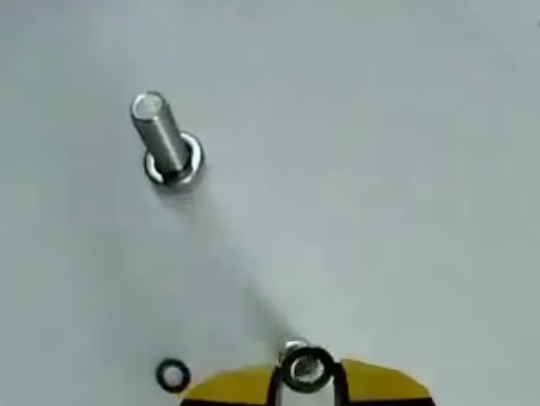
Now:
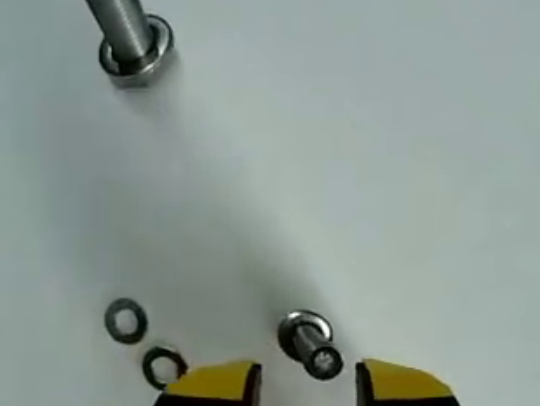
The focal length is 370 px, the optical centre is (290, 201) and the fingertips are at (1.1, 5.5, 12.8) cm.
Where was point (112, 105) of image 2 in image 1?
[154, 205]
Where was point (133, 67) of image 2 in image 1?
[172, 177]
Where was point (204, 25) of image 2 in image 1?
[223, 117]
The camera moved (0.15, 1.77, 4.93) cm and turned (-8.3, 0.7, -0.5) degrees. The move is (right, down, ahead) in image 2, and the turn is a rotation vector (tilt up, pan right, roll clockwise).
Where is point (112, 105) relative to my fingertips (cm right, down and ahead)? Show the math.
Same point in image 1: (154, 205)
Lens distortion: too large to triangulate
Estimated depth ≈ 15.8 cm
Right of the camera ≈ -8.6 cm
Down from the camera ≈ -4.6 cm
From the fingertips = (right, down, depth) - fingertips = (-8.6, -4.6, 15.8) - (1.1, 5.5, 12.8) = (-9.7, -10.1, 3.0) cm
Is that point where the fingertips would close? no
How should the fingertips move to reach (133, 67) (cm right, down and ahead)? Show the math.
Same point in image 1: (172, 177)
Lens distortion: too large to triangulate
Estimated depth ≈ 14.7 cm
Right of the camera ≈ -7.1 cm
Down from the camera ≈ -6.1 cm
From the fingertips = (right, down, depth) - fingertips = (-7.1, -6.1, 14.7) - (1.1, 5.5, 12.8) = (-8.2, -11.6, 1.9) cm
Is that point where the fingertips would close? no
